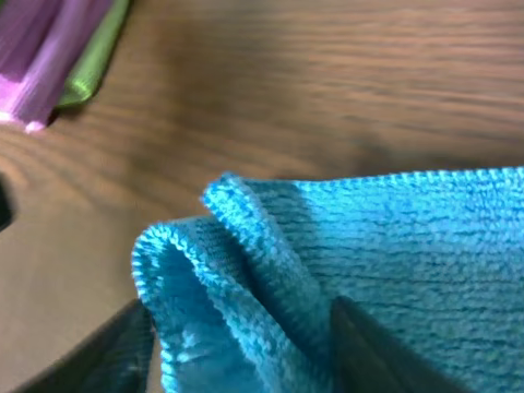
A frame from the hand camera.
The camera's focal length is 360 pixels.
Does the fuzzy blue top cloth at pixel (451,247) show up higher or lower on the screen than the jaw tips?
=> higher
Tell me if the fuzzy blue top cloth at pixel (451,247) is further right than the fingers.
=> yep
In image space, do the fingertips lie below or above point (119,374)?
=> above
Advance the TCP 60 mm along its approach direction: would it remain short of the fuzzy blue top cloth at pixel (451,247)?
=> nope
